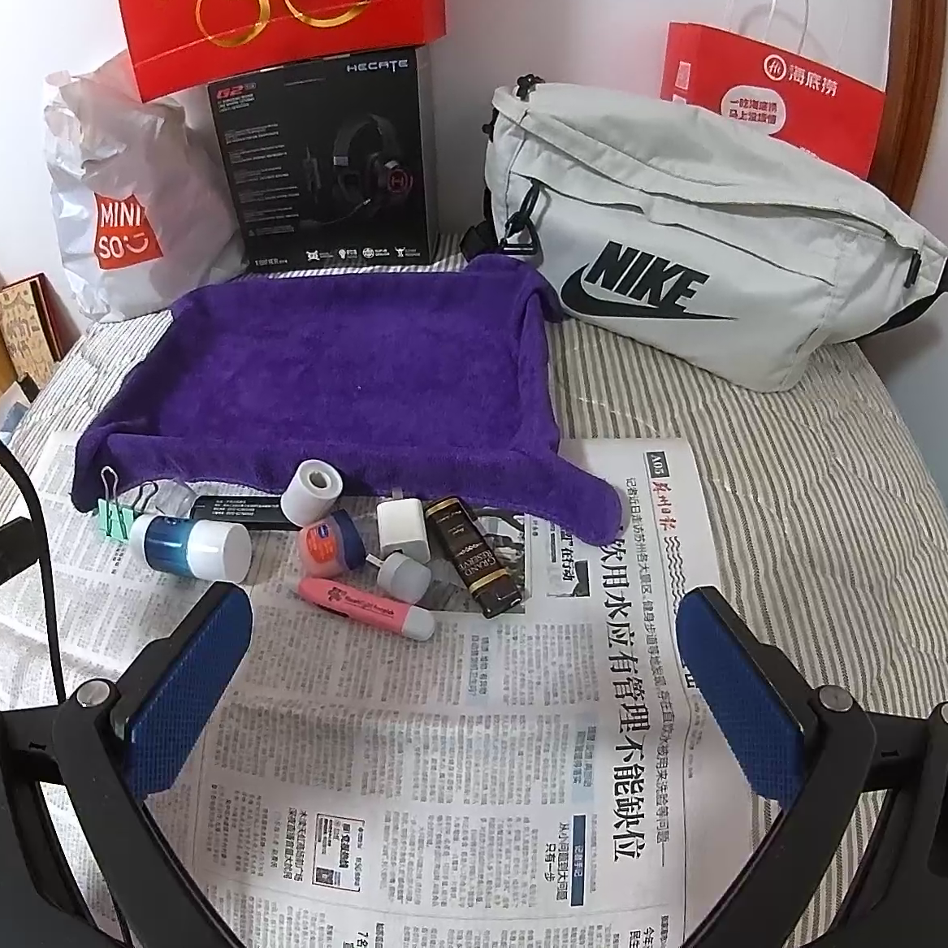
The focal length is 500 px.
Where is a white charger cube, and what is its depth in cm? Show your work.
Location: (402, 528)
Edge pixels: (399, 498), (405, 555)
Size in pixels = √((405 - 399)² + (555 - 498)²) = 57 px
Actual size ≈ 3.2 cm
Depth = focal length · actual size / size in pixels = 500 · 3.2 / 57 = 28.1 cm
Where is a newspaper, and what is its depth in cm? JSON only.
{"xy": [528, 777], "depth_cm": 19.5}
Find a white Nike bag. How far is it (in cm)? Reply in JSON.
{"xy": [681, 231], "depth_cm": 32.3}
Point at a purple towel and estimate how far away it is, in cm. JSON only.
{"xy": [411, 381], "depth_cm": 37.4}
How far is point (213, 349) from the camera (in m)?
0.41
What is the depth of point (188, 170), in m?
0.39
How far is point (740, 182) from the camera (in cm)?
31.1
